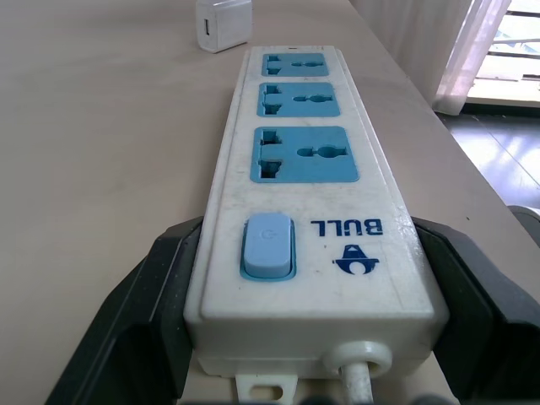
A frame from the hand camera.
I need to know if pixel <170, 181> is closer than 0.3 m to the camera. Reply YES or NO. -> YES
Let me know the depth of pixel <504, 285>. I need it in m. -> 0.062 m
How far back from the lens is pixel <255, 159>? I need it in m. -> 0.105 m
